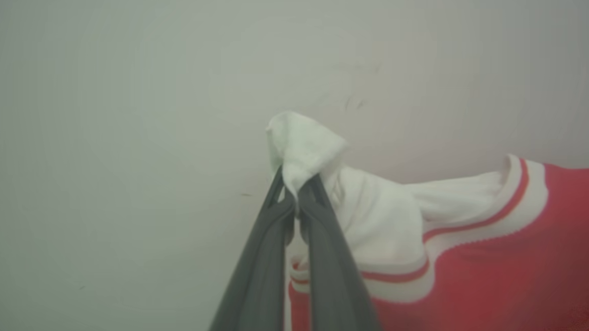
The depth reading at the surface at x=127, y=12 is 201 mm.
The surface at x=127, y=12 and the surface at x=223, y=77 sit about 92 mm from each other.
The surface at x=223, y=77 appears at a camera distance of 224 mm.
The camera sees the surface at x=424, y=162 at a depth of 242 mm.
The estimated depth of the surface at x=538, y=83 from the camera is 207 mm.
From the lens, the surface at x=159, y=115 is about 235 mm away.
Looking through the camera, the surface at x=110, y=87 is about 224 mm away.
